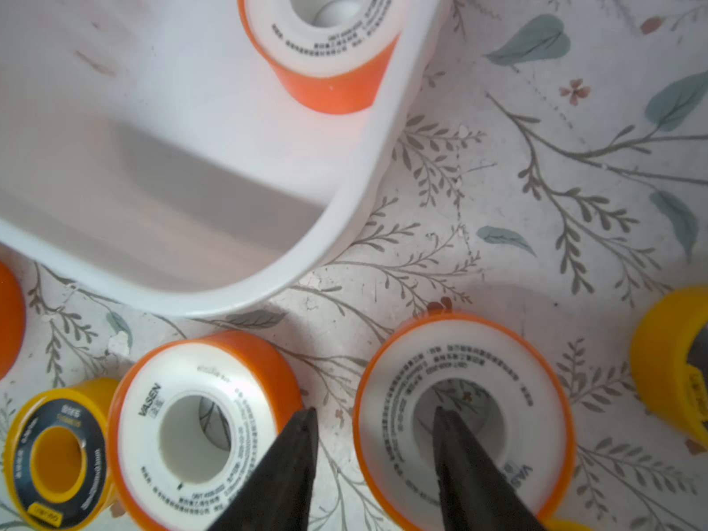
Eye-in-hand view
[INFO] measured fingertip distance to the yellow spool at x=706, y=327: 11cm
